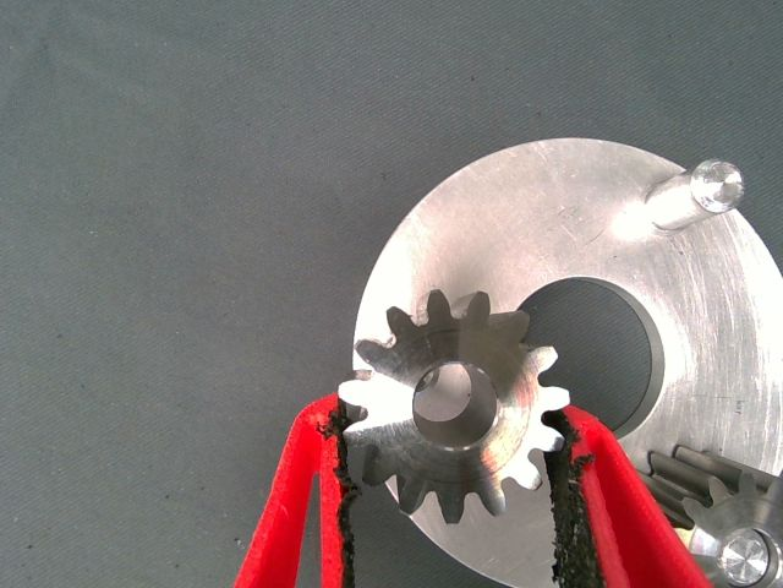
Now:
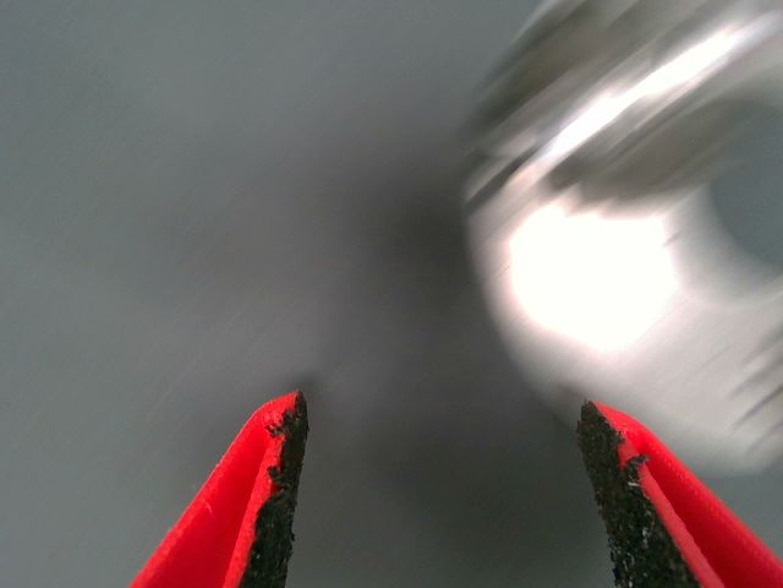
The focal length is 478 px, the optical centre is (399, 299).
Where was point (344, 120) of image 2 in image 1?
[286, 339]
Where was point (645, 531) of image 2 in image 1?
on the gripper
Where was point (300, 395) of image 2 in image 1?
on the gripper
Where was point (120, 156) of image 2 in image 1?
[124, 391]
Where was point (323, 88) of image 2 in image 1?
[268, 318]
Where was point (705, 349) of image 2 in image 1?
hidden
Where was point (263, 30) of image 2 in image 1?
[219, 282]
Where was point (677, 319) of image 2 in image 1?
hidden
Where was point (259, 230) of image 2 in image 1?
[231, 432]
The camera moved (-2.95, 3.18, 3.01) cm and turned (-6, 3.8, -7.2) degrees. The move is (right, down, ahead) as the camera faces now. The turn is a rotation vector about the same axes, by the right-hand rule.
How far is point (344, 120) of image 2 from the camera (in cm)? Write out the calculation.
Match in image 1: (286, 339)
Lens distortion: small
Without the rotation = (286, 339) rotated by (6, -3.8, 7.2) degrees = (251, 273)
Disparity in y = 273 - 120 = 153 px
Pixels from centre = 273 - 299 = -26 px
Depth = (focal length * move down - pixels from centre * move ahead) / disparity = (478 * 3.18 - (-26) * 3.01) / 153 = (1520.04 - (-78.26)) / 153 = 1598.3 / 153 = 10.4 cm
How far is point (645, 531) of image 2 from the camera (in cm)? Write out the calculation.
Match in image 1: it moves with the camera, so can't triangulate
Depth by eye ≈ 7.0 cm
